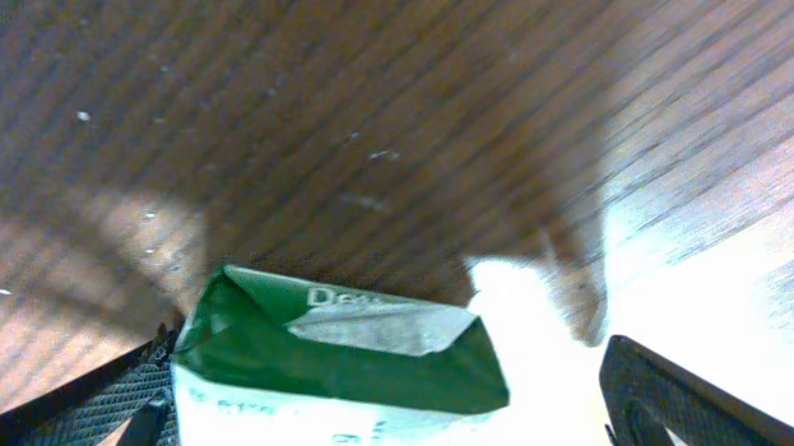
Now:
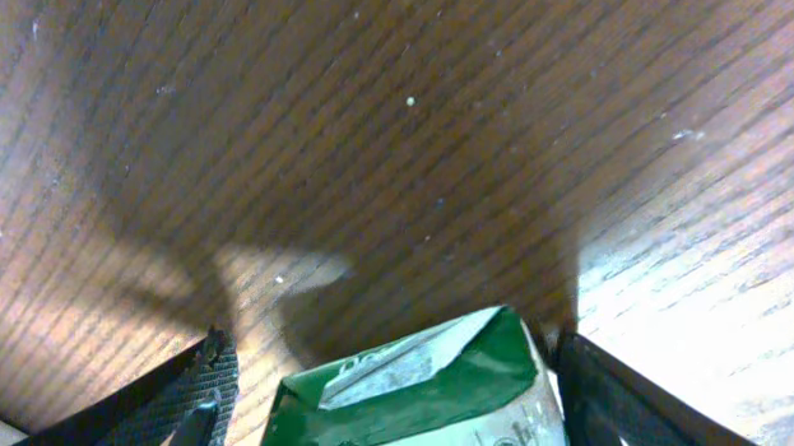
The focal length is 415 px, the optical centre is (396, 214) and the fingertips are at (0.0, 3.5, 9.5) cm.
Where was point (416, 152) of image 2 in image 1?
[109, 166]
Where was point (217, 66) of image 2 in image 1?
out of view
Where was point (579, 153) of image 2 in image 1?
[279, 170]
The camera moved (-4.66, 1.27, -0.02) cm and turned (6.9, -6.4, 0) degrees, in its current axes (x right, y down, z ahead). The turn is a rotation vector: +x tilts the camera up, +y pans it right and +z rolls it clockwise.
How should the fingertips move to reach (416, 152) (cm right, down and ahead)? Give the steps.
In image 1: (109, 166)
Lens distortion: small
Without the rotation = (109, 166) rotated by (-6.9, 6.4, 0) degrees = (174, 218)
Parallax in x = 174 - 416 = -242 px
Pixels from centre = 174 - 396 = -222 px
Depth = (focal length * move right - pixels from centre * move ahead) / parallax = (415 * (-4.66) - (-222) * (-0.02)) / (-242) = (-1933.9 - 4.44) / (-242) = -1938.34 / (-242) = 8.0 cm
Right of the camera = (x - centre x) * depth / focal length = (416 - 396) * 8.0 / 415 = 0.4 cm
Down from the camera = (y - centre y) * depth / focal length = (152 - 214) * 8.0 / 415 = -1.2 cm
Offset = (right, down, depth) - fingertips = (0.4, -1.2, 8.0) - (0.0, 3.5, 9.5) = (0.4, -4.7, -1.5) cm
Would the fingertips close on that exact spot? no
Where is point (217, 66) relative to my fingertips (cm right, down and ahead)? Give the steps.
In image 1: out of view, so can't triangulate
Estimated depth ≈ 7.5 cm
Right of the camera = (x - centre x) * depth / focal length = (217 - 396) * 7.5 / 415 = -3.2 cm
Down from the camera = (y - centre y) * depth / focal length = (66 - 214) * 7.5 / 415 = -2.7 cm
Offset = (right, down, depth) - fingertips = (-3.2, -2.7, 7.5) - (0.0, 3.5, 9.5) = (-3.2, -6.2, -2.0) cm
Would the fingertips close on that exact spot? no
